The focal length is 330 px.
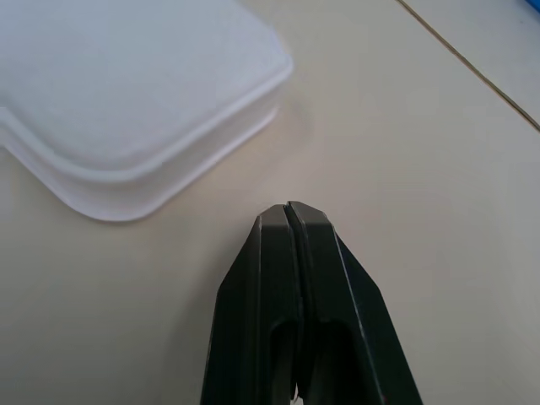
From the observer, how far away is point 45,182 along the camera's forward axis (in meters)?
0.086

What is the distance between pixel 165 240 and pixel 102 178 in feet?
0.075

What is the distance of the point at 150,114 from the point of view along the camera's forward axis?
9.0 cm

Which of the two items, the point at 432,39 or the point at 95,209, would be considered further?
the point at 432,39

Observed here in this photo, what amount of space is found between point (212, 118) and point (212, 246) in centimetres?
3.7

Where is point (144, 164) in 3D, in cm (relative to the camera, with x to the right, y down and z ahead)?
(-3.1, -1.0, 8.6)

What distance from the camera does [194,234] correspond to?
0.095 metres

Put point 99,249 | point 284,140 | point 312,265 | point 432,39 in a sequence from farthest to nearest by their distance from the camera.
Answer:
1. point 432,39
2. point 284,140
3. point 99,249
4. point 312,265

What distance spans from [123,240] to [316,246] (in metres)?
0.053

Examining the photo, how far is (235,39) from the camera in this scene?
0.111 metres

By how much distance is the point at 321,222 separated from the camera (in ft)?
0.240

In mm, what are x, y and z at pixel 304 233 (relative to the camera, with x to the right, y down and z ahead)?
(8, 6, 70)

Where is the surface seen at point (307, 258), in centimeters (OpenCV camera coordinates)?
(0.8, 1.1, 6.4)

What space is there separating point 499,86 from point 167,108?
7.78 inches

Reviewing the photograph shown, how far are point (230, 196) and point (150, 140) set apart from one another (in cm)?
2.9

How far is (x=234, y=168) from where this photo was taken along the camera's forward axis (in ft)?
0.349

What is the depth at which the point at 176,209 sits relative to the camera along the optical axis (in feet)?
0.312

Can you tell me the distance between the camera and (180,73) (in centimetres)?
9.8

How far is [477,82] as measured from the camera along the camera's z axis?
0.625ft

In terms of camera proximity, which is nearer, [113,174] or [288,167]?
[113,174]

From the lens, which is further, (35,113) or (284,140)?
(284,140)

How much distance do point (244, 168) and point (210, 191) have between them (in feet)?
0.047

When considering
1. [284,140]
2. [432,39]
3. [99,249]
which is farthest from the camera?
[432,39]
